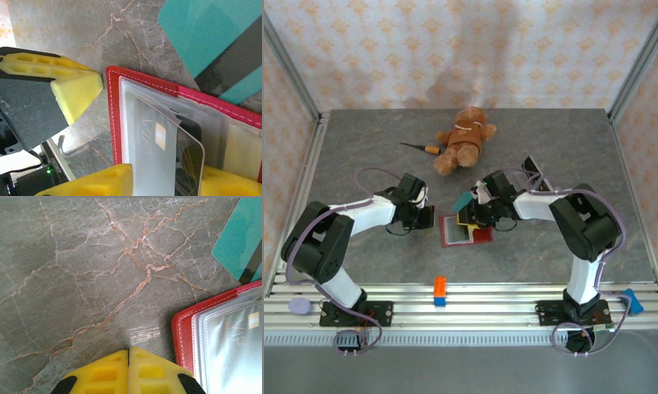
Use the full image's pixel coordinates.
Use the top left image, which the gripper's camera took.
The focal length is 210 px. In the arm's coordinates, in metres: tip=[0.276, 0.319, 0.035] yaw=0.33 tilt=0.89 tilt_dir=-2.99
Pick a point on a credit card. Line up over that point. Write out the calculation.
Credit card: at (160, 150)
Where the gripper would land: (171, 168)
Offset right in the picture ≈ -0.010 m
Offset up in the picture ≈ 0.005 m
Picture right, in the arm's axes = (cos(yaw), sin(yaw)) = (cos(0.33), sin(0.33)) = (0.946, 0.324)
Picture up, in the arm's axes = (-sin(yaw), cos(yaw)) = (-0.324, 0.946)
Move = offset right × picture right + offset up × picture up = -0.010 × (0.946, 0.324) + 0.005 × (-0.324, 0.946) = (-0.011, 0.001) m
Goal = tip + move = (0.276, 0.319) + (-0.011, 0.001) = (0.265, 0.320) m
Distance to move = √((-0.011)² + 0.001²) = 0.011 m
Already lined up (within 0.02 m)? 0.011 < 0.02, so yes
